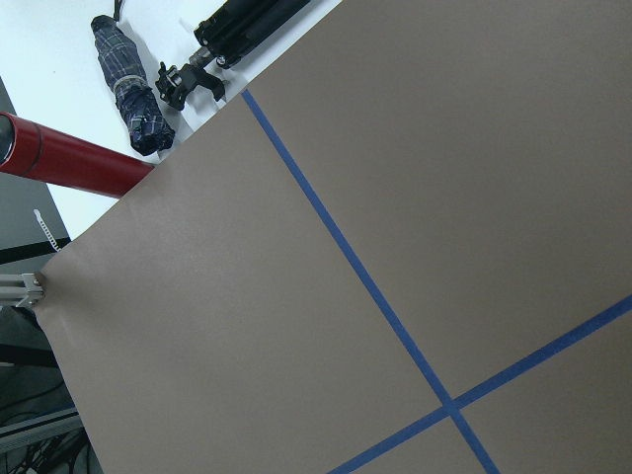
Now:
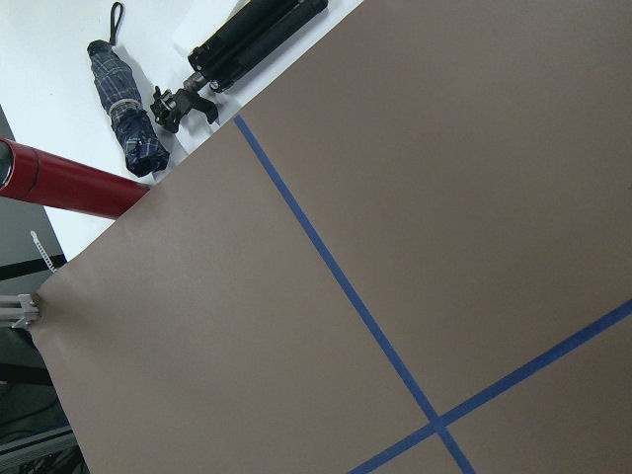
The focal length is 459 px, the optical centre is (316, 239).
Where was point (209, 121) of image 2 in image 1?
[216, 98]
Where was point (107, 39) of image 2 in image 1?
[111, 15]
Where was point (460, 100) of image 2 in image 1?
[479, 72]
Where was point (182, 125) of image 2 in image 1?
[187, 103]
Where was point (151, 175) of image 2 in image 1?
[156, 154]
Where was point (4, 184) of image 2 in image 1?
[5, 159]
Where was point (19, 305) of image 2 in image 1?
[22, 284]
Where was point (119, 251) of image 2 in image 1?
[124, 230]
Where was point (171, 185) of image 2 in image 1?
[176, 162]
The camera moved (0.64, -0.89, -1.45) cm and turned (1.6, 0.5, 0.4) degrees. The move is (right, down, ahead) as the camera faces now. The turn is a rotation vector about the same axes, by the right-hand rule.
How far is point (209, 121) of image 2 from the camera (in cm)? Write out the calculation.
In image 1: (216, 98)
Lens distortion: small
With the camera's turn undone = (216, 98) rotated by (-1.6, -0.5, -0.4) degrees = (212, 112)
Disparity in y = 112 - 121 = -9 px, too small to triangulate
Depth by eye ≈ 66.9 cm
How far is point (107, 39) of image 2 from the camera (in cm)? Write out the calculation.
In image 1: (111, 15)
Lens distortion: small
With the camera's turn undone = (111, 15) rotated by (-1.6, -0.5, -0.4) degrees = (107, 31)
Disparity in y = 31 - 39 = -8 px, too small to triangulate
Depth by eye ≈ 78.1 cm
